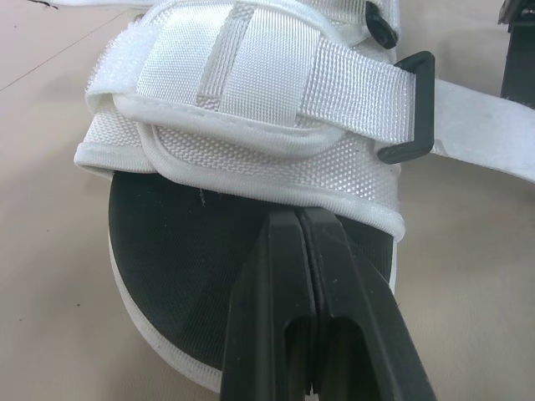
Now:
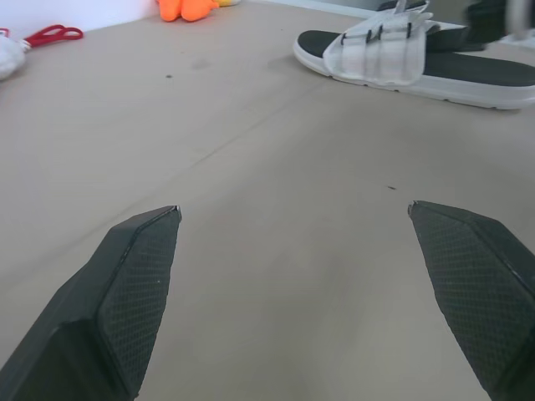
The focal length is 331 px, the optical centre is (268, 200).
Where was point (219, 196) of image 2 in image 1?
out of view
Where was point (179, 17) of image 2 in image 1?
out of view
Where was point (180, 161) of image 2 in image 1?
out of view
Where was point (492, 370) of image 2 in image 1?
on the gripper
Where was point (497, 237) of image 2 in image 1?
on the gripper
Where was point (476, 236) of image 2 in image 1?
on the gripper
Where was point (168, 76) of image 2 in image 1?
out of view
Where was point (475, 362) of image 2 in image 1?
on the gripper
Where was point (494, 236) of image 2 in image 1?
on the gripper
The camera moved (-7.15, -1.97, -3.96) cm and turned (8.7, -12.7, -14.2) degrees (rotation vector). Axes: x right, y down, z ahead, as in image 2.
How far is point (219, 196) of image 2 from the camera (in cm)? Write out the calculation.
In image 1: out of view, so can't triangulate
Estimated depth: about 21.2 cm
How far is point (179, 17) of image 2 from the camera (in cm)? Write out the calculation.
In image 1: out of view, so can't triangulate
Estimated depth: about 62.1 cm
